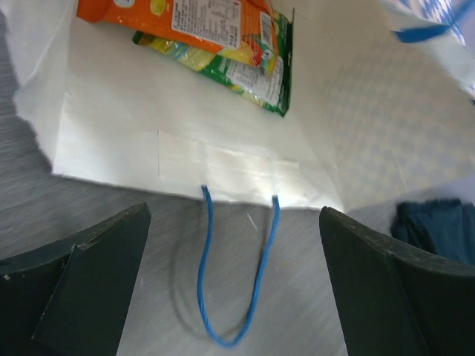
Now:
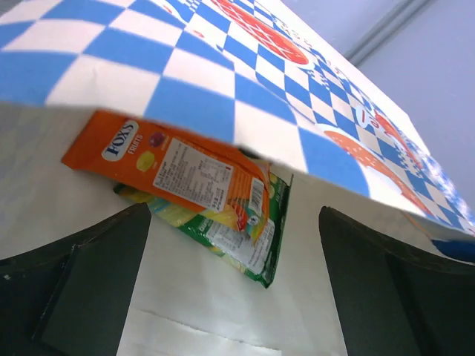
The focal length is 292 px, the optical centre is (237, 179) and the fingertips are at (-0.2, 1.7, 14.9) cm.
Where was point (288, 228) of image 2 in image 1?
[293, 65]
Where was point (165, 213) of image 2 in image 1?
[186, 58]
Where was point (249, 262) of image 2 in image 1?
[266, 96]
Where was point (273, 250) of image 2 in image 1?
[285, 84]
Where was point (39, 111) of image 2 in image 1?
out of view
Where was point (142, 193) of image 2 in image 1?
[161, 40]
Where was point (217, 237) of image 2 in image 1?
[236, 76]
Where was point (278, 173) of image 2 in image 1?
[280, 8]
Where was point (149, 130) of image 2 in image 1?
out of view
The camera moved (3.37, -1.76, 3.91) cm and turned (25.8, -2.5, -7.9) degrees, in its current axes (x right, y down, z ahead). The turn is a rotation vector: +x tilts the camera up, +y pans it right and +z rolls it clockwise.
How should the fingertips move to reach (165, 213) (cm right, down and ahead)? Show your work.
Same point in image 1: (186, 58)
Lens distortion: small
Without the rotation = (186, 58) rotated by (-25.8, 2.5, 7.9) degrees = (210, 191)
Disparity in x = 210 - 165 = 45 px
Pixels from centre = 210 - 237 = -27 px
Depth = (focal length * move right - pixels from centre * move ahead) / disparity = (292 * 3.37 - (-27) * 3.91) / 45 = (984.04 - (-105.57)) / 45 = 1089.61 / 45 = 24.2 cm
Right of the camera = (x - centre x) * depth / focal length = (165 - 237) * 24.2 / 292 = -6.0 cm
Down from the camera = (y - centre y) * depth / focal length = (213 - 179) * 24.2 / 292 = 2.8 cm
Offset = (right, down, depth) - fingertips = (-6.0, 2.8, 24.2) - (-0.2, 1.7, 14.9) = (-5.8, 1.1, 9.3) cm
Between the fingers? no
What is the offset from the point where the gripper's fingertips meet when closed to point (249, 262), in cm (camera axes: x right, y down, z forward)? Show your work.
Same point in image 1: (266, 96)
Lens distortion: small
Without the rotation = (266, 96) rotated by (-25.8, 2.5, 7.9) degrees = (280, 235)
Disparity in x = 280 - 249 = 31 px
Pixels from centre = 280 - 237 = 43 px
Depth = (focal length * move right - pixels from centre * move ahead) / disparity = (292 * 3.37 - 43 * 3.91) / 31 = (984.04 - 168.13) / 31 = 815.91 / 31 = 26.3 cm
Right of the camera = (x - centre x) * depth / focal length = (249 - 237) * 26.3 / 292 = 1.1 cm
Down from the camera = (y - centre y) * depth / focal length = (262 - 179) * 26.3 / 292 = 7.5 cm
Offset = (right, down, depth) - fingertips = (1.1, 7.5, 26.3) - (-0.2, 1.7, 14.9) = (1.3, 5.8, 11.4) cm
Between the fingers? no
